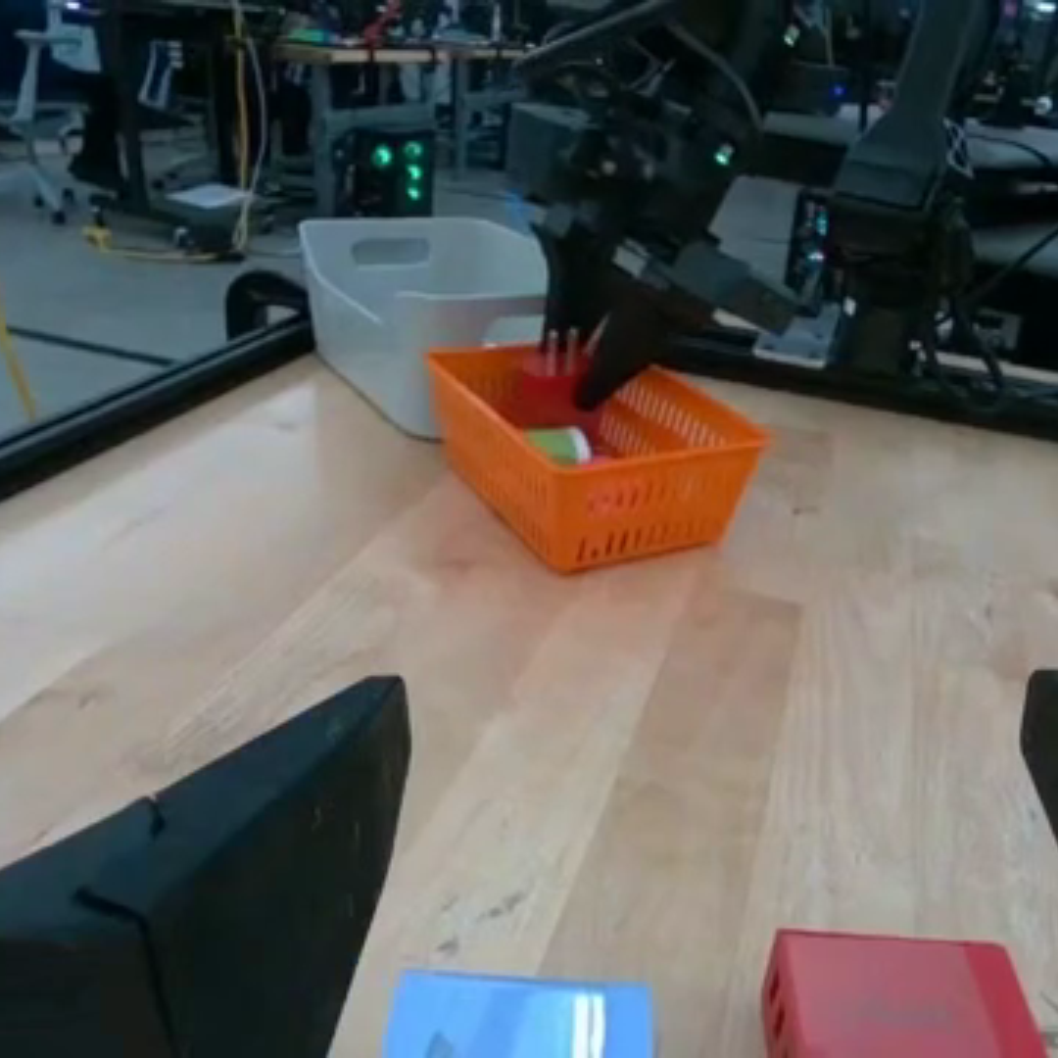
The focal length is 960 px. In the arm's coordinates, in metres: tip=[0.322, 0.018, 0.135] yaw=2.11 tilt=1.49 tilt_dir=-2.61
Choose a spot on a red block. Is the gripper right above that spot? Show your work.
Red block: at (868, 997)
Spot straight below the gripper: below the image
Offset right in the image ≈ 0.058 m
Offset up in the image ≈ 0.056 m
Image right, in the arm's axes = (cos(yaw), sin(yaw)) = (cos(2.11), sin(2.11)) = (-0.513, 0.858)
Image up, in the arm's axes = (-sin(yaw), cos(yaw)) = (-0.858, -0.513)
Move = offset right × image right + offset up × image up = 0.058 × (-0.513, 0.858) + 0.056 × (-0.858, -0.513) = (-0.078, 0.021) m
Goal = tip + move = (0.322, 0.018) + (-0.078, 0.021) = (0.244, 0.039) m
Length of the move = √((-0.078)² + 0.021²) = 0.081 m
Lined up (within 0.02 m)? 0.081 ≥ 0.02, so no
